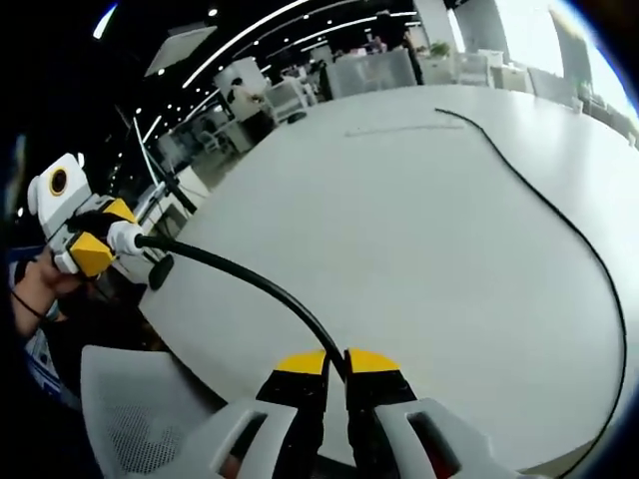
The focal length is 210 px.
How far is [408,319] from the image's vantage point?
0.566 ft

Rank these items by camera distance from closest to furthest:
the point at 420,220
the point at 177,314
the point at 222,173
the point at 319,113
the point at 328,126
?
the point at 420,220 → the point at 177,314 → the point at 328,126 → the point at 319,113 → the point at 222,173

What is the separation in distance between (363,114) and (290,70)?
3.086m

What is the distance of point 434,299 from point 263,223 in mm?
297

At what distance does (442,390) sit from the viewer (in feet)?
0.398

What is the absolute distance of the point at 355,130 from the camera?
1.629 ft

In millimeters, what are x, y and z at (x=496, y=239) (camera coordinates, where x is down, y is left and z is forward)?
(-10, -186, 180)

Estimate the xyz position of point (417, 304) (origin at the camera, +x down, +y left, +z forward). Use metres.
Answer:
(0.053, -0.082, 0.178)

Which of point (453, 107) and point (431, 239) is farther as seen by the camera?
point (453, 107)

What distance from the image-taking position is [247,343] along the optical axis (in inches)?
8.43

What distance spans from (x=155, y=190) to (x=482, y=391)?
0.736 metres

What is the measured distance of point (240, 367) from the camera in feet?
0.644

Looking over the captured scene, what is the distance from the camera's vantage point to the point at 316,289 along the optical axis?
23.1 cm

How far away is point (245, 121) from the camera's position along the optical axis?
297.3cm

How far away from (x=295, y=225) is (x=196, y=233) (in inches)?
12.66

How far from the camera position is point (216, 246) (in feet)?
1.229

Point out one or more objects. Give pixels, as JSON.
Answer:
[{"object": "black cable", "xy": [252, 278]}]

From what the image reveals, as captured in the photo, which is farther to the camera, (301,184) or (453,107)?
(453,107)
